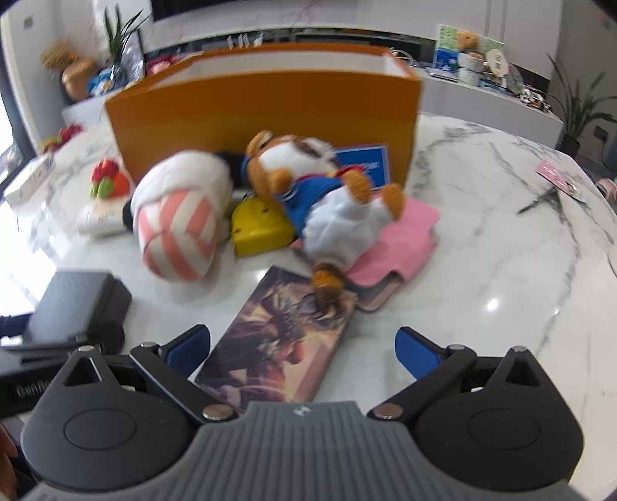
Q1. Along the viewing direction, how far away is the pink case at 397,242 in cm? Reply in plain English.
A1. About 18.9 cm.

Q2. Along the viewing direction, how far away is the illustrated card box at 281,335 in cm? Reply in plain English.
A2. About 14.8 cm.

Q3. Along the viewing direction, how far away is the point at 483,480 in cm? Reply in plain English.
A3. About 3.2 cm.

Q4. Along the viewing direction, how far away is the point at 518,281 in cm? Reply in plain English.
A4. About 19.1 cm.

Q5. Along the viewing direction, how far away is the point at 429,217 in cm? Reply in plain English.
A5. About 20.5 cm.

